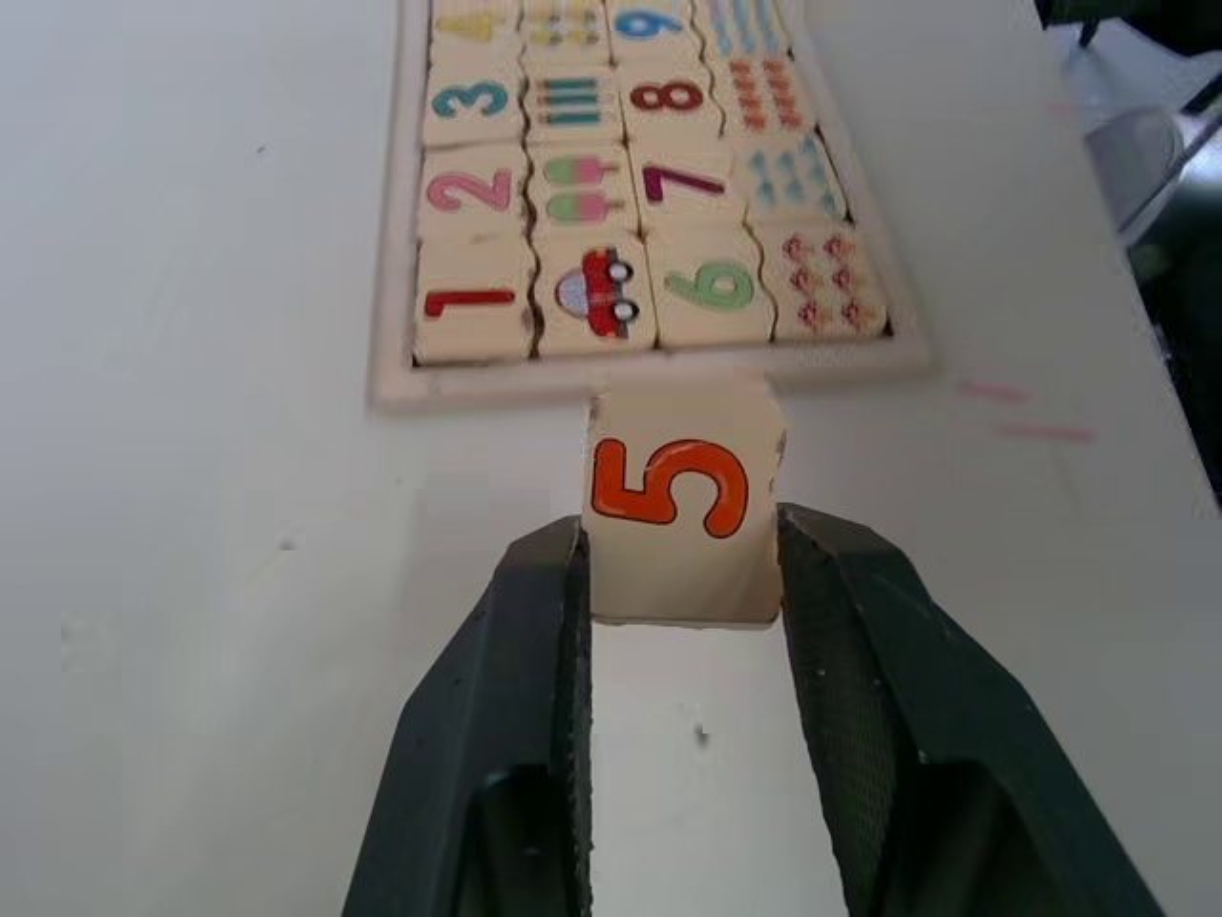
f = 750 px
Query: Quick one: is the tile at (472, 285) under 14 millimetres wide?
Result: No
